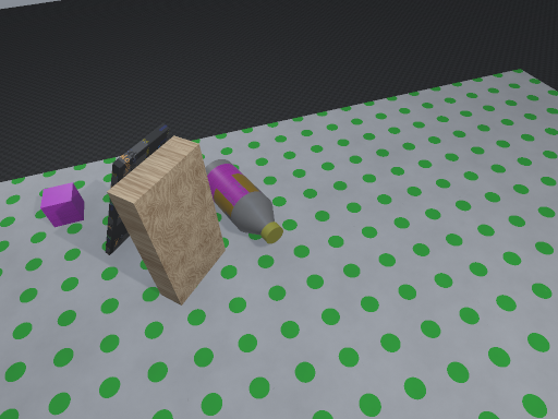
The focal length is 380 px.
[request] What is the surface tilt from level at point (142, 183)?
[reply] 0 degrees.
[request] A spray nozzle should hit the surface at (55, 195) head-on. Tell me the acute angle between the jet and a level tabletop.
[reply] 90 degrees.
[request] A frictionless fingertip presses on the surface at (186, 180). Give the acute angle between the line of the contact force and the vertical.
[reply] 90 degrees.
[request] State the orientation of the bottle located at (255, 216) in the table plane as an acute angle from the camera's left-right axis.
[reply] 53 degrees.
